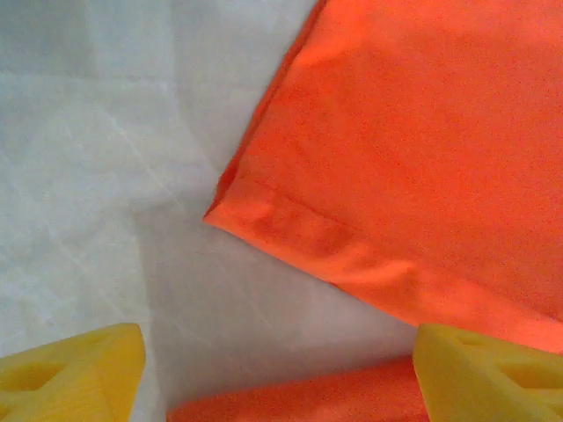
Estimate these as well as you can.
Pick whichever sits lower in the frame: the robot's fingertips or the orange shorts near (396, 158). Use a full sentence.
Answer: In the frame, the robot's fingertips appear lower than the orange shorts near (396, 158).
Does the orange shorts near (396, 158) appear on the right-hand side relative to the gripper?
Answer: yes
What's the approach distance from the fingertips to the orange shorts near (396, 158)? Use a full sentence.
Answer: The forward distance from the fingertips along the gripper's pointing direction to the orange shorts near (396, 158) is 7.7 centimetres.
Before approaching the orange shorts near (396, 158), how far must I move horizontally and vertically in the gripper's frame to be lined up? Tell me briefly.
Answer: Shift 5.2 centimetres to the right and 2.7 centimetres up.
